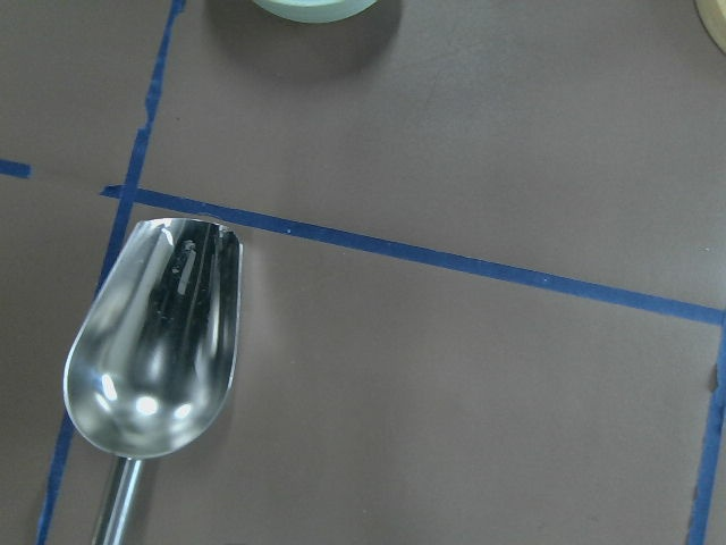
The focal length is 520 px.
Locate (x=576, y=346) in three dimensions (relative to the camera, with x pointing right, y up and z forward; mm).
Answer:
(136, -49, 335)

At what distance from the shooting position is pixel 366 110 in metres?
0.355

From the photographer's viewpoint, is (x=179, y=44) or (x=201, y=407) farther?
(x=179, y=44)

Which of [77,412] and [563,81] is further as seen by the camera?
[563,81]

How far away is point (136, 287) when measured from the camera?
0.328 meters

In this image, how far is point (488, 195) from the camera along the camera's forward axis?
0.346 meters

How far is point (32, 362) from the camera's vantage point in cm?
35.2

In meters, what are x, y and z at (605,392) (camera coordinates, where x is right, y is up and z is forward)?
(0.153, -0.077, 0.332)

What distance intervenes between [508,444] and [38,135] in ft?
1.249

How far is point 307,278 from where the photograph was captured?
0.347 metres

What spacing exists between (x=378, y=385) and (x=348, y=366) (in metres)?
0.023

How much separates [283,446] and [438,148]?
8.70 inches

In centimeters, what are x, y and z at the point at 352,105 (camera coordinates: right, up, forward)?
(-0.8, 11.2, 35.5)

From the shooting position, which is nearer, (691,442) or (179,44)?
(691,442)

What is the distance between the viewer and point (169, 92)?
1.190ft

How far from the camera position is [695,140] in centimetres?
34.3

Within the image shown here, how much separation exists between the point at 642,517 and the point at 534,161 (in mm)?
234

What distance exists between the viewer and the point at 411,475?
0.334 m

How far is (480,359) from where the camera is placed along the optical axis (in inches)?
13.30

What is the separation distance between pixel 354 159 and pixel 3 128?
0.248m

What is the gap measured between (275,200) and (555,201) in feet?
0.608
